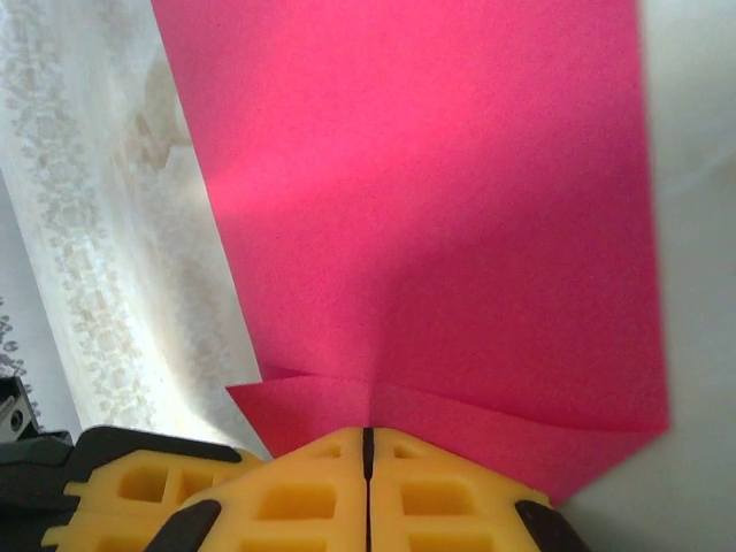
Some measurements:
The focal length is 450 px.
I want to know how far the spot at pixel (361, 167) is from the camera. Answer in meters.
0.077 meters from the camera.
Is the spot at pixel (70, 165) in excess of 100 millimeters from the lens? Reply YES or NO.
YES
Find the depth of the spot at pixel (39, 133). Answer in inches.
Approximately 11.3 inches.
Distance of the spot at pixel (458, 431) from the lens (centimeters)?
I'd estimate 7.6 centimeters.
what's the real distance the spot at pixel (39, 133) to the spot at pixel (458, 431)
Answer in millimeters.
Close to 333 millimeters.
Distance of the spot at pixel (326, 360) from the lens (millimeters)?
Roughly 101 millimeters from the viewpoint.
